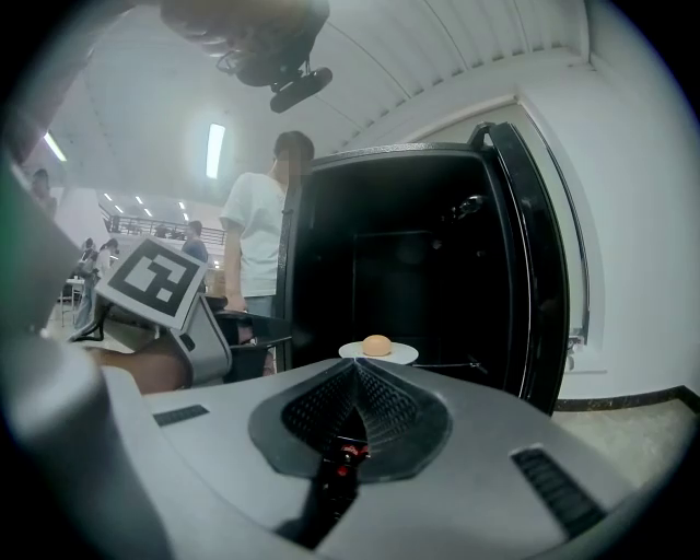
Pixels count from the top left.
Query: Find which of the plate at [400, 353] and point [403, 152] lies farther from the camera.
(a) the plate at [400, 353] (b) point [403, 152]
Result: (a) the plate at [400, 353]
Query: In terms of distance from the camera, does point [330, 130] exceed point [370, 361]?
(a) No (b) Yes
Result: (b) Yes
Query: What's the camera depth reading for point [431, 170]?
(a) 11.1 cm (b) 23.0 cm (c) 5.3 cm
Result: (b) 23.0 cm
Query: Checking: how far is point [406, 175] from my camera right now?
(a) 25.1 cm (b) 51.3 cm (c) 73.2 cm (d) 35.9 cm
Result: (a) 25.1 cm
